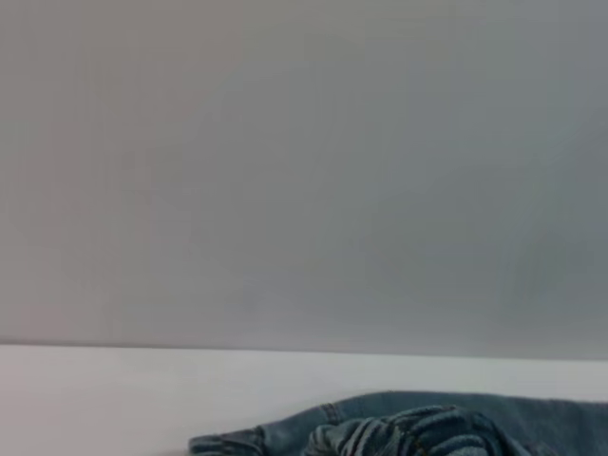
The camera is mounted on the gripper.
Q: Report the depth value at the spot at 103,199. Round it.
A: 34cm.
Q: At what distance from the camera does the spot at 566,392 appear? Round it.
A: 43cm.
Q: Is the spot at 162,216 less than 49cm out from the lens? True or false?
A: True.
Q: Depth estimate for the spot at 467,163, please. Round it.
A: 35cm.
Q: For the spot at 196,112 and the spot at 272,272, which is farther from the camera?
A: The spot at 272,272.
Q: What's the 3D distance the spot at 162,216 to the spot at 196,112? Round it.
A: 7cm.
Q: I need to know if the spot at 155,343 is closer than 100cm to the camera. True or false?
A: True.
